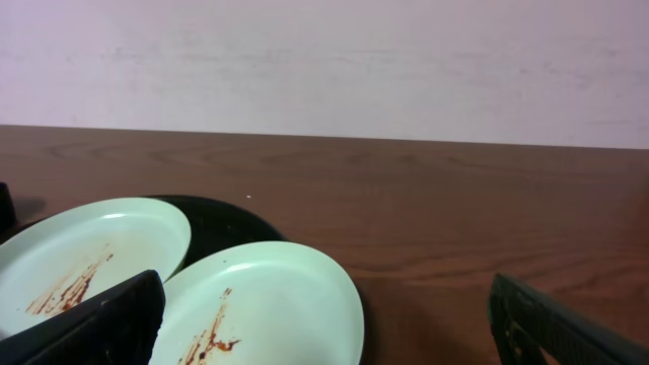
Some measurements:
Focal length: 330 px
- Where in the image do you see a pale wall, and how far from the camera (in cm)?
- x=325, y=61, 55.1cm
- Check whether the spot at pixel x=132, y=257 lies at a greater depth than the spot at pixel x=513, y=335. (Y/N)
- Y
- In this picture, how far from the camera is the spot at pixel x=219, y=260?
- 30.4cm
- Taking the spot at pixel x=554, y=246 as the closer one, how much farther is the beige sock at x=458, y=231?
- no beige sock visible
